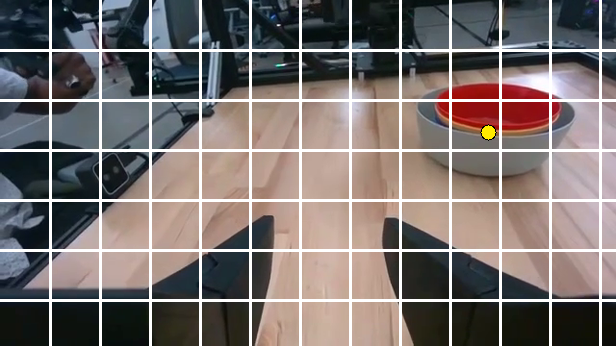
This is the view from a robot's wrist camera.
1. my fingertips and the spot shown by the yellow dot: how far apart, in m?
0.271 m.
